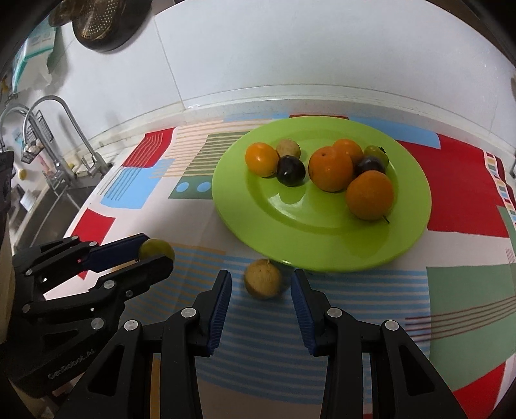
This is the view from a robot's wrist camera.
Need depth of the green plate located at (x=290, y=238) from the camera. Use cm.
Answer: 14.2 centimetres
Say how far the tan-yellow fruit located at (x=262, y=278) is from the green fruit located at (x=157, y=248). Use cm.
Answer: 7.7 centimetres
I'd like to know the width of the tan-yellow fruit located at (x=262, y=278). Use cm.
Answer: 2.5 centimetres
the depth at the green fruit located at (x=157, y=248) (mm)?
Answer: 127 millimetres
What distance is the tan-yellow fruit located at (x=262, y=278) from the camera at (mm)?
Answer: 118 millimetres
